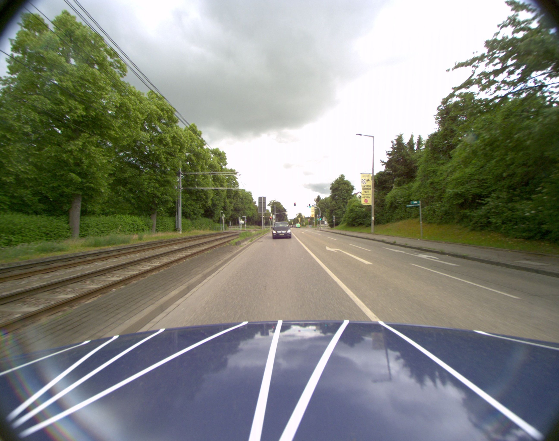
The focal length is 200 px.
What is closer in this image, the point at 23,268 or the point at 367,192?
the point at 23,268

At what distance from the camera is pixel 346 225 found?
119 ft

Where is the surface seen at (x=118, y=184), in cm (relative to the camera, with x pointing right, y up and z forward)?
(-1501, 353, 1821)

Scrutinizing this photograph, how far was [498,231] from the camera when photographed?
1080 centimetres

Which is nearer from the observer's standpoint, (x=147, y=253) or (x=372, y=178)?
(x=147, y=253)

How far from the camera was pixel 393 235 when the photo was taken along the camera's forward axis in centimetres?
1807

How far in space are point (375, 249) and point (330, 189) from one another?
37.0 m

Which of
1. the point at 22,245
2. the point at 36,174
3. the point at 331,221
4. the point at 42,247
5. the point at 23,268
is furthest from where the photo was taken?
the point at 331,221

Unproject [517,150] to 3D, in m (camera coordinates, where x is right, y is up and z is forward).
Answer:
(8.91, 2.73, 7.39)

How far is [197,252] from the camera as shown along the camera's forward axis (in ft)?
37.4

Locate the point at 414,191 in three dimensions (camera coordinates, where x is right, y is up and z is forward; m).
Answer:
(13.74, 3.18, 20.09)

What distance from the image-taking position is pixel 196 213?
30.3 metres

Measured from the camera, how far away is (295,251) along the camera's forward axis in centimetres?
1058

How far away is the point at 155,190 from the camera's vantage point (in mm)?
19841

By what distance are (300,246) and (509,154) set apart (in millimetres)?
9765

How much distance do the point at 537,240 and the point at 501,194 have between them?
10.2ft

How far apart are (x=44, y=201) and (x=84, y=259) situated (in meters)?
8.45

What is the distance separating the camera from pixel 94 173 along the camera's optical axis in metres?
12.6

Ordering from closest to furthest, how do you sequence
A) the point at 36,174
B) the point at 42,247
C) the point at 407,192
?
the point at 42,247
the point at 36,174
the point at 407,192

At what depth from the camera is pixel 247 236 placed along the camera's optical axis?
52.7 ft

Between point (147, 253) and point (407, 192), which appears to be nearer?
point (147, 253)

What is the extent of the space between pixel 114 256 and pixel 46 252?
8.27ft

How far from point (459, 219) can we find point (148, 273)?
18.1 metres
